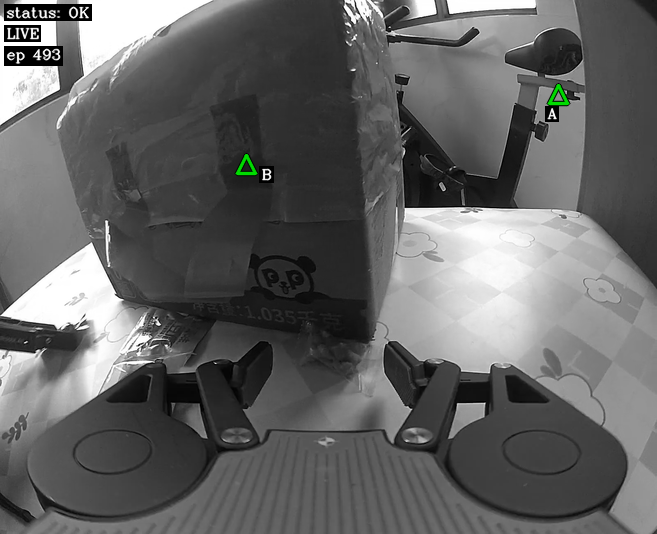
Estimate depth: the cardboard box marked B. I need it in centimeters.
14.8
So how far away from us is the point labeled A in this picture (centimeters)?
62.7
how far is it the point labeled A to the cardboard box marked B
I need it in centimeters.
102.9
